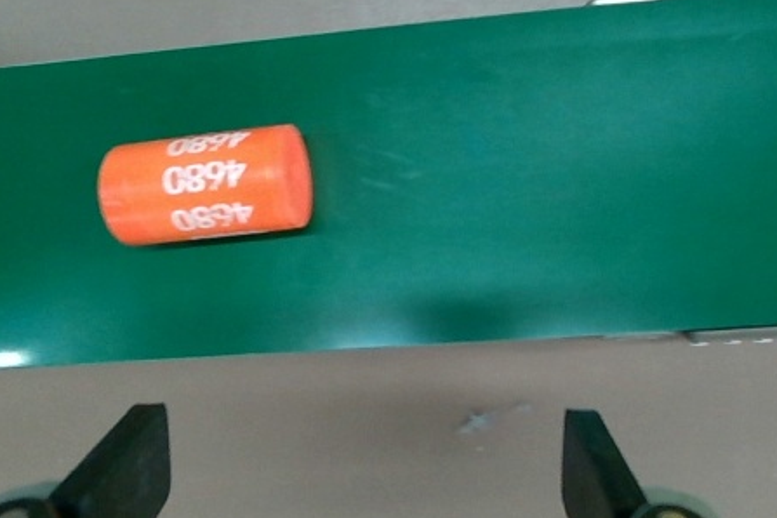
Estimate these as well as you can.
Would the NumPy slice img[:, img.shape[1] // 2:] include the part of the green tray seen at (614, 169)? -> Yes
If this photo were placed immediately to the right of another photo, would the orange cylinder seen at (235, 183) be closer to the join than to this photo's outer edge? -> Yes
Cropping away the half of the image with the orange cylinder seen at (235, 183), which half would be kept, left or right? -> Right
